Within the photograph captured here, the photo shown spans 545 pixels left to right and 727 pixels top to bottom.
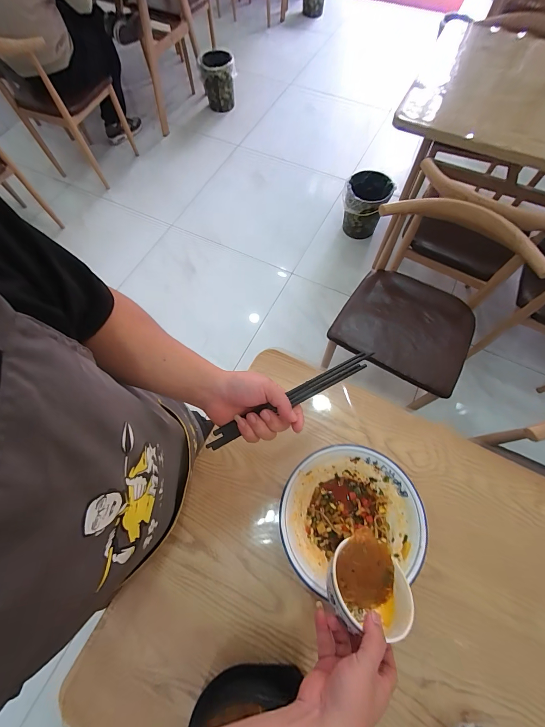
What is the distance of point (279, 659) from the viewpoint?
18.75 inches

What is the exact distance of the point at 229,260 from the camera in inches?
68.31

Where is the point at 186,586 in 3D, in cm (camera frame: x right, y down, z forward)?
(-14.8, 38.2, 52.1)

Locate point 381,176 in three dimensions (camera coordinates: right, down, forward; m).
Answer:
(0.560, -0.964, 1.566)

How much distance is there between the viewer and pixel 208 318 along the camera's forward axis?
1657 mm

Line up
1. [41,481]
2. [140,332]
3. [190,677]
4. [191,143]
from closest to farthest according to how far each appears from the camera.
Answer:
[41,481] → [140,332] → [190,677] → [191,143]

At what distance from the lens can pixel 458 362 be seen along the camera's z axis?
3.155ft

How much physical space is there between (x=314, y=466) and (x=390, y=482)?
13.5 cm

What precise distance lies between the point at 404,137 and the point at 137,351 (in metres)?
2.443

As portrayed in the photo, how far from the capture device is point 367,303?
1.095m

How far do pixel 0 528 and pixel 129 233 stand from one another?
1890mm

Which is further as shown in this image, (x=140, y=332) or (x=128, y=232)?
(x=128, y=232)

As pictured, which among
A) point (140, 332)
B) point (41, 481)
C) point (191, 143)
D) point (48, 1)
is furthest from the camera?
point (191, 143)

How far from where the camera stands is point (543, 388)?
1.284 metres

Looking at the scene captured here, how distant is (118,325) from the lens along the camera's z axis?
366mm

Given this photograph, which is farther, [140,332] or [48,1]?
[48,1]

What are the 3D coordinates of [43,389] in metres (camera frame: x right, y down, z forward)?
(-0.150, 0.017, 0.198)

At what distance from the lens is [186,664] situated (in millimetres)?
484

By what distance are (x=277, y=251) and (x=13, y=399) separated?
2.176 metres

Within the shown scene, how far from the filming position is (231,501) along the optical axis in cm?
57.3

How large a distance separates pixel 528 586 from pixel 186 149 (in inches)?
102.18
